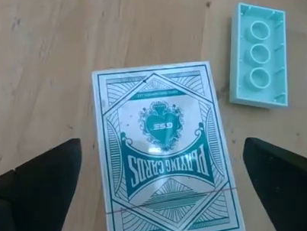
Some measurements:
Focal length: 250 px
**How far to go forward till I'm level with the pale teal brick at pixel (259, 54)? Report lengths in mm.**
About 58mm.

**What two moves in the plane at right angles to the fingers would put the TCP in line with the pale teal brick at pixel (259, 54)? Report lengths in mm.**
Go 65mm to the right and 32mm up.

